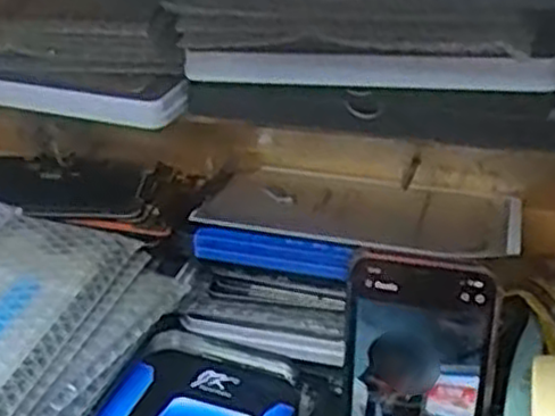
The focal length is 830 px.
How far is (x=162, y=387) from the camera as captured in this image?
438 millimetres

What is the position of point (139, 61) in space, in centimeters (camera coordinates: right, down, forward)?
(-7.6, -8.0, 45.3)

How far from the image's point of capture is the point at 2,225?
0.478 meters

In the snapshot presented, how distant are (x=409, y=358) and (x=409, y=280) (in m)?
0.045

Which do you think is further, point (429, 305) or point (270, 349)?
point (270, 349)

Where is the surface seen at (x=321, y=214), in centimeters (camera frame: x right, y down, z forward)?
(2.5, 0.4, 47.7)

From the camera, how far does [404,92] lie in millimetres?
407

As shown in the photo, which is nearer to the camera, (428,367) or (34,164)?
(428,367)

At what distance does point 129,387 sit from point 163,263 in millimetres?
91

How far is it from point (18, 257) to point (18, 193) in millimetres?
111

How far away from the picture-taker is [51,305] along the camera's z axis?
415 millimetres

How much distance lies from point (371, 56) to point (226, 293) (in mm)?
179

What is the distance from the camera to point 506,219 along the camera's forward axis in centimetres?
46.9

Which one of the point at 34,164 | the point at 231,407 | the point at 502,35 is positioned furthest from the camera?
the point at 34,164

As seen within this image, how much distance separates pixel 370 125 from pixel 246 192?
3.97 inches

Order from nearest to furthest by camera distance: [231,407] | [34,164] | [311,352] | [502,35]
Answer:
[502,35]
[231,407]
[311,352]
[34,164]

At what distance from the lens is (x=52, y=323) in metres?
0.404

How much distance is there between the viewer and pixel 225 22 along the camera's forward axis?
404 mm

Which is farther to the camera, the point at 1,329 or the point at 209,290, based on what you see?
the point at 209,290

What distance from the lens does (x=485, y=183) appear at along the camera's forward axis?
504 mm

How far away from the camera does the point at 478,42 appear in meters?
0.378

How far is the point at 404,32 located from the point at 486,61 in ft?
0.126

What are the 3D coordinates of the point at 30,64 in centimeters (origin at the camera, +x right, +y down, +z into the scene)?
(-14.1, -8.2, 46.7)
